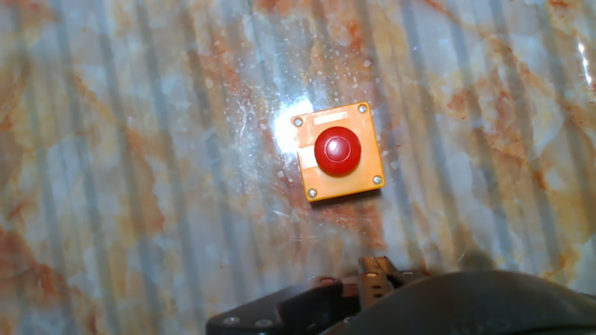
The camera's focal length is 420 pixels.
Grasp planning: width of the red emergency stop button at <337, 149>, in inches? roughly 1.5 inches
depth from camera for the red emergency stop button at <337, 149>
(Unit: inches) roughly 13.9 inches
